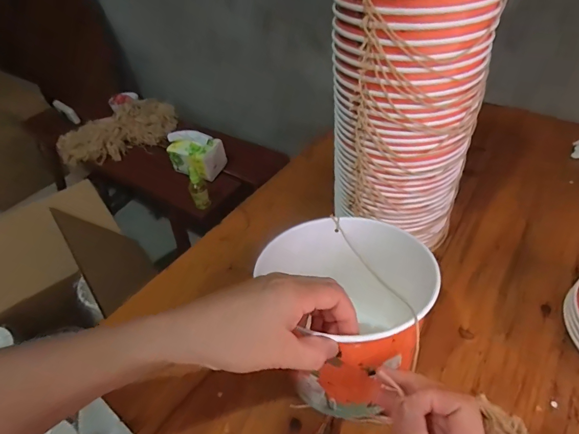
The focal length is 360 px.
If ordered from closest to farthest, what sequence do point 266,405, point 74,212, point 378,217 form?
point 266,405 < point 378,217 < point 74,212

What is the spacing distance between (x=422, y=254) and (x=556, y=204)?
0.367 m

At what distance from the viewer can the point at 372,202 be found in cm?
45.4

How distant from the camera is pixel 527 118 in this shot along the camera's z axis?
699 millimetres

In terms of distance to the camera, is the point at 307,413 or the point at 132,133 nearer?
the point at 307,413

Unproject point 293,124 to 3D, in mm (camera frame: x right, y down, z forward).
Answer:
(14, -301, 1178)

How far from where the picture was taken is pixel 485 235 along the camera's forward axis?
1.723 ft

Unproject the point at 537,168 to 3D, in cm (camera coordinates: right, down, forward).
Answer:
(42.3, -8.3, 61.7)

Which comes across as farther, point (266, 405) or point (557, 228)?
point (557, 228)

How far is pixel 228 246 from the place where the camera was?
56.8 centimetres

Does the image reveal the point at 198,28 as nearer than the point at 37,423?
No

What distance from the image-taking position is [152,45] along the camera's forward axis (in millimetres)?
1183

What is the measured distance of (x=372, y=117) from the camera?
38.0cm

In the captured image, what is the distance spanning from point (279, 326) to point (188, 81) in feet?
3.843

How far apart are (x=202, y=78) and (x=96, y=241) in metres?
0.690

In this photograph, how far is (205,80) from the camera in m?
1.208

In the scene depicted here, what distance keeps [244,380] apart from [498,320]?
0.998 feet

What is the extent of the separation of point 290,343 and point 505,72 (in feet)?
2.346

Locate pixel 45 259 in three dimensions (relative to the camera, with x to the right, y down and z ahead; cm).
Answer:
(-69.5, 12.2, 102.8)

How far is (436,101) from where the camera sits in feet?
1.189

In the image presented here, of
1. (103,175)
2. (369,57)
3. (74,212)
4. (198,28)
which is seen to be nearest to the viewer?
(369,57)

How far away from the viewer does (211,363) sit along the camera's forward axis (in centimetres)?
22.9

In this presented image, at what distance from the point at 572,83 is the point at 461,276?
1.564 feet
